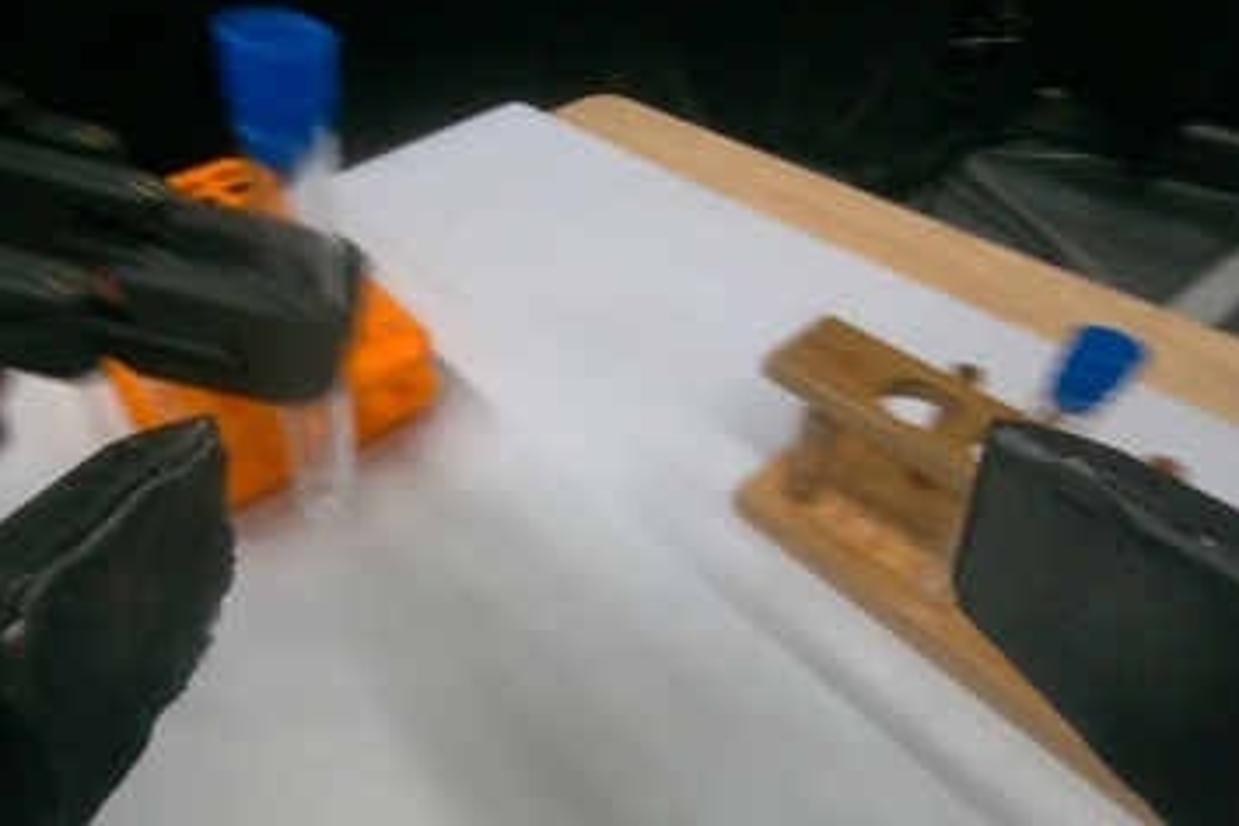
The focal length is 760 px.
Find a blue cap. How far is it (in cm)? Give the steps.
Pixel: (1104, 351)
Edge pixels: (1069, 346), (1111, 388)
Size in the image = √((1111 − 1069)² + (388 − 346)²) = 59 px
Actual size ≈ 1.4 cm
Distance from the camera = focal length × actual size / size in the image = 760 × 1.4 / 59 = 18.0 cm
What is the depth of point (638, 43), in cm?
152.5
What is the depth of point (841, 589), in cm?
28.1
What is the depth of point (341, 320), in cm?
13.9
